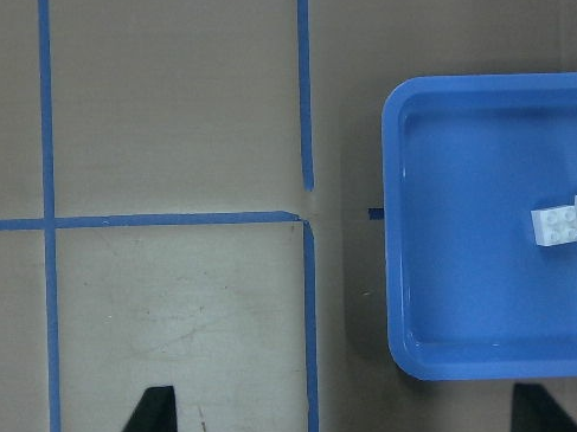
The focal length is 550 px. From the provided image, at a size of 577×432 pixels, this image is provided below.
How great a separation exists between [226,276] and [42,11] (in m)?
0.302

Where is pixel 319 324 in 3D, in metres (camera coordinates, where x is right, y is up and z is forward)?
(0.029, -0.101, 0.516)

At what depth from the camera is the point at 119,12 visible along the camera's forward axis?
1.672 feet

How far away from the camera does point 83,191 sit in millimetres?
518

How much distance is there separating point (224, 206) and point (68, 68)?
0.195 m

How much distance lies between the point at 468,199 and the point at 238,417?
0.295 metres

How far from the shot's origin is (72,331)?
1.718ft

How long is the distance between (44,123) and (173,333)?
0.230 metres

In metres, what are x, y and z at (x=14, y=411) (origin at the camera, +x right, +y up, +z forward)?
(-0.256, -0.183, 0.529)

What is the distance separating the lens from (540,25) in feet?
1.627

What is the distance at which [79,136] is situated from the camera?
1.692ft

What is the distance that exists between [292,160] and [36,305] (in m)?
0.275

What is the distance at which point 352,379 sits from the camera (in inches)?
20.34

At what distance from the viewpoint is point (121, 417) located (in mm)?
526

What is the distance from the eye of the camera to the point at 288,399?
520 millimetres

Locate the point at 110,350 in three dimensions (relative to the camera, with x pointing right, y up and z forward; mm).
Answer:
(-166, -126, 523)

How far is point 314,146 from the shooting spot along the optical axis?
509mm

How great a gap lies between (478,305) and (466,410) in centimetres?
9.8
